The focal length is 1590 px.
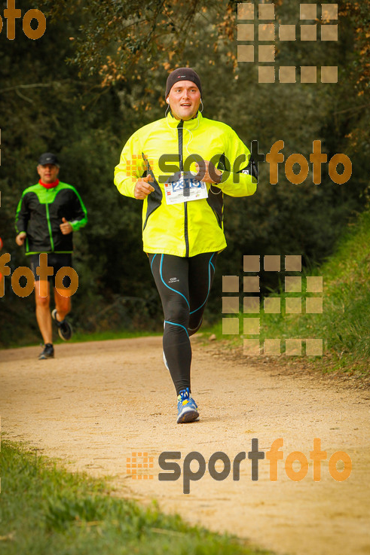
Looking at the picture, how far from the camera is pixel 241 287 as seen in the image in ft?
142

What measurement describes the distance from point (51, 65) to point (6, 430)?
32.3 meters

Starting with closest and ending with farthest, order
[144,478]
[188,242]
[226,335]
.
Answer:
[144,478] → [188,242] → [226,335]

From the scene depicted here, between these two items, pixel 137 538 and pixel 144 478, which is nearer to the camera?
pixel 137 538

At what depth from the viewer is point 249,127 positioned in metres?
44.0

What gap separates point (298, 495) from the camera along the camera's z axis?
680 centimetres

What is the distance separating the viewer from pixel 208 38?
40.6 m

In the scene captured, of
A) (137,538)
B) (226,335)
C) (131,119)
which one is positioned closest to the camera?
(137,538)

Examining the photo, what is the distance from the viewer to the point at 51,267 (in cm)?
2024

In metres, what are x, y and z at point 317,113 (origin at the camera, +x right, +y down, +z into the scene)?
(3.66, -4.53, 43.93)

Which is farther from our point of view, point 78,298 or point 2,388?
point 78,298

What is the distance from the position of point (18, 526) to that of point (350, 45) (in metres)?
32.8

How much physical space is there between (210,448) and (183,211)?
2742mm

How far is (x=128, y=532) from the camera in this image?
18.8ft

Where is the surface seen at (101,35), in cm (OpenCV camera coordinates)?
(-98, -282, 1859)

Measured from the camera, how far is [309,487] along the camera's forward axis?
7.07 meters

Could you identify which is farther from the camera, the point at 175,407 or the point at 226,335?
the point at 226,335

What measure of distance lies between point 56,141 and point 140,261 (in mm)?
6913

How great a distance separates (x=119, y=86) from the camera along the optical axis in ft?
147

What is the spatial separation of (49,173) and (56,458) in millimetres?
12149

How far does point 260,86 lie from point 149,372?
90.2 feet

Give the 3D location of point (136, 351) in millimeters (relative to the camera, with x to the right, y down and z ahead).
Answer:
(-664, 1017, 21923)

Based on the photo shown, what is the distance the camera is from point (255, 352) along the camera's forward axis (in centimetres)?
1939
